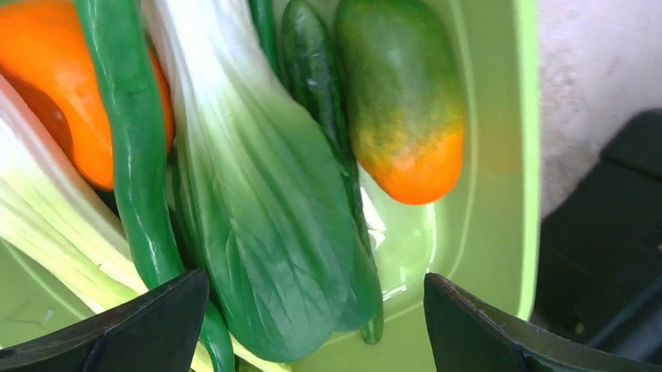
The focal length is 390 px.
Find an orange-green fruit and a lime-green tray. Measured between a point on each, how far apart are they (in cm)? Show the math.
Orange-green fruit: pixel (405, 106), depth: about 19.2 cm
Lime-green tray: pixel (465, 238), depth: about 27.0 cm
Difference in the image plane: about 9.1 cm
Depth difference = 27.0 - 19.2 = 7.8 cm
Straight-line distance = sqrt(difference in the image plane^2 + depth difference^2) = sqrt(9.1^2 + 7.8^2) = 12.0 cm
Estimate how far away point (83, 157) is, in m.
0.17
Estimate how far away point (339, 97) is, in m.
0.21
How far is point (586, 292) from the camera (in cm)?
23.2
